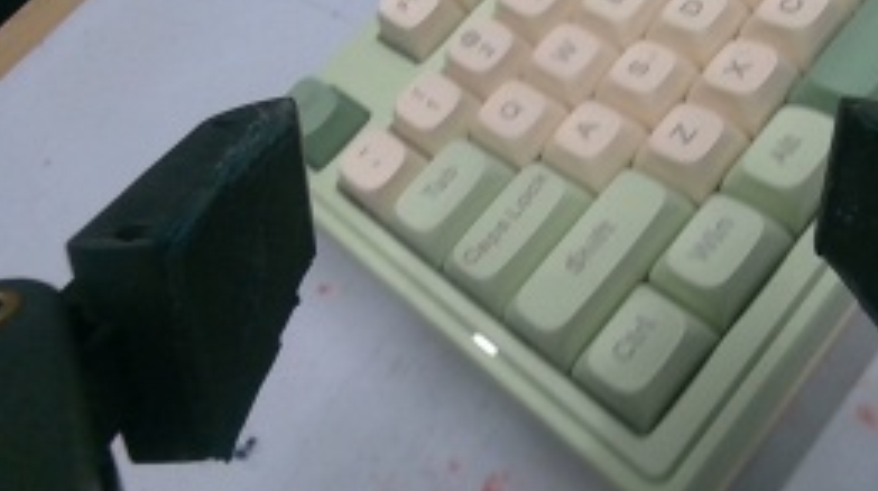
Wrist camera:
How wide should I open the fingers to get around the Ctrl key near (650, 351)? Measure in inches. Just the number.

0.7

